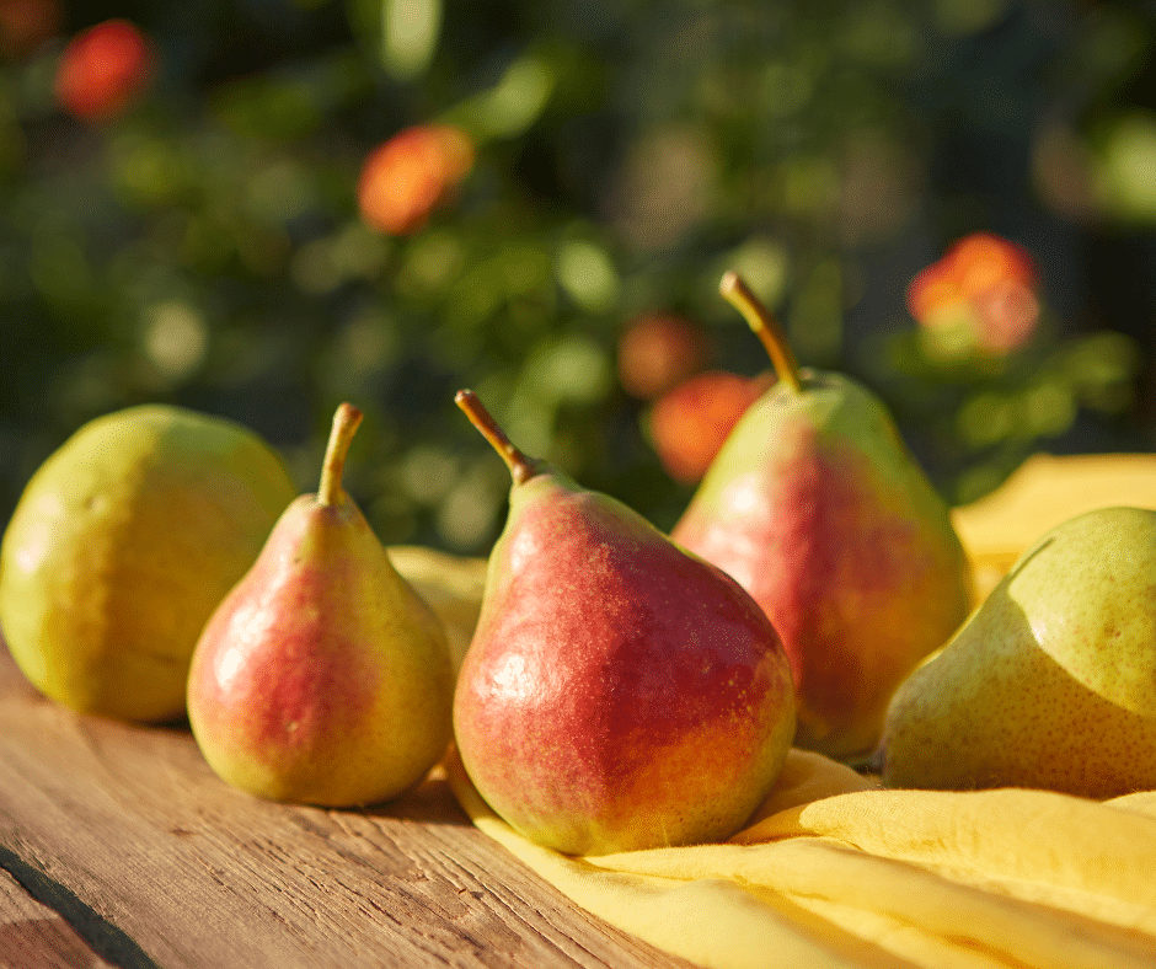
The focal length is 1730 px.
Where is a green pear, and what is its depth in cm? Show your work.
Pixel: (829, 542)
Edges: (733, 273), (877, 742)
Span in the image = sqrt((877 - 733)^2 + (742 - 273)^2) = 491 px
Real span: about 11.2 cm
Distance from the camera = focal length * real span / span in the image = 1730 * 11.2 / 491 = 39.5 cm
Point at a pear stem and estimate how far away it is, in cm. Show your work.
Pixel: (763, 327)
Edges: (726, 272), (802, 386)
Span in the image = sqrt((802 - 726)^2 + (386 - 272)^2) = 137 px
Real span: about 3.3 cm
Distance from the camera = focal length * real span / span in the image = 1730 * 3.3 / 137 = 41.7 cm
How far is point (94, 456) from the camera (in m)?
0.42
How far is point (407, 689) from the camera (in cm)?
36.4
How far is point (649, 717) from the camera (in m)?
0.33
